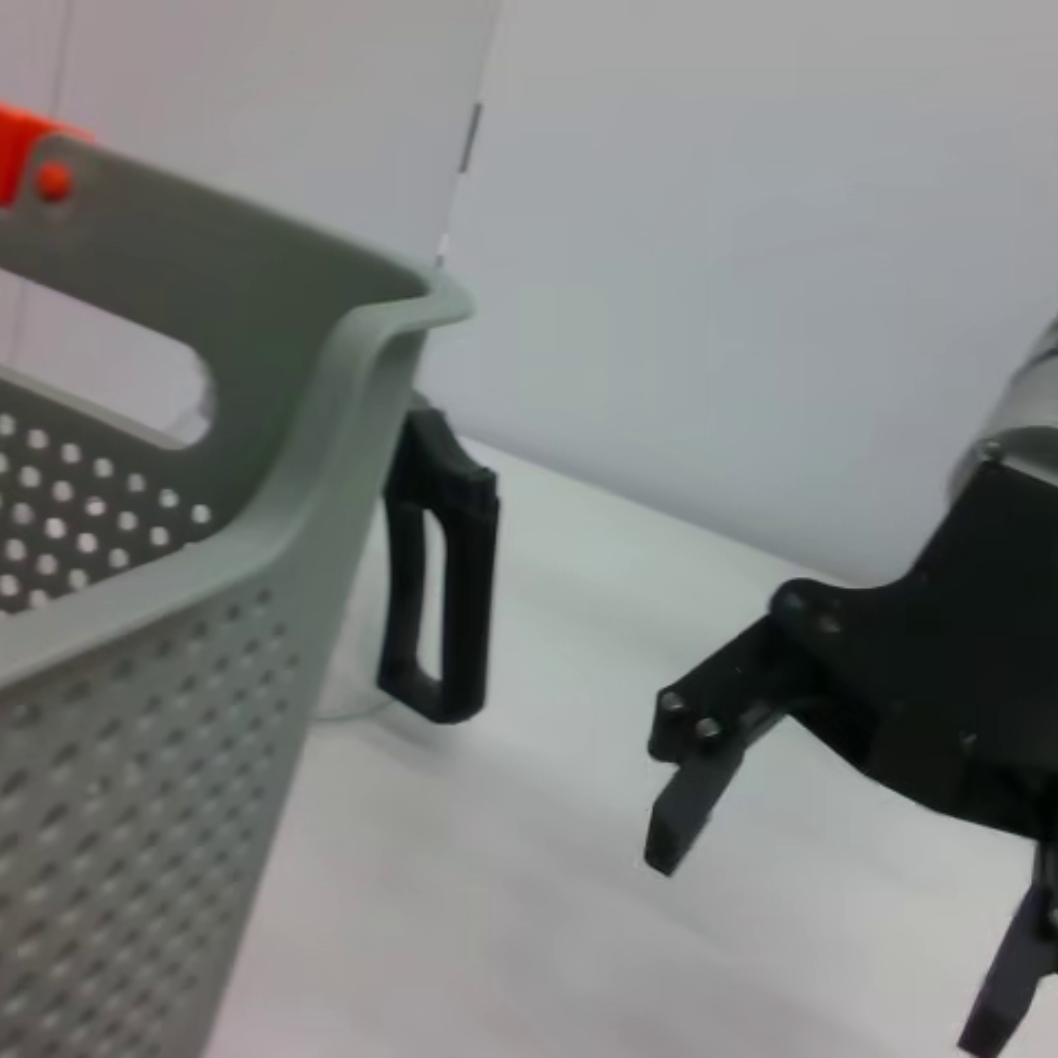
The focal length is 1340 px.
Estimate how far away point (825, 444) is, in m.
0.830
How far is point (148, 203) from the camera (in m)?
0.310
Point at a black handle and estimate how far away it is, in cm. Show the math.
Pixel: (437, 479)
Endpoints: (432, 721), (446, 422)
Span in pixels = √((446 - 432)² + (721 - 422)²) = 299 px
Physical span ≈ 10.4 cm
Depth = focal length · physical span / span in pixels = 1340 · 10.4 / 299 = 46.6 cm
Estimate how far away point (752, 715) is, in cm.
33.8
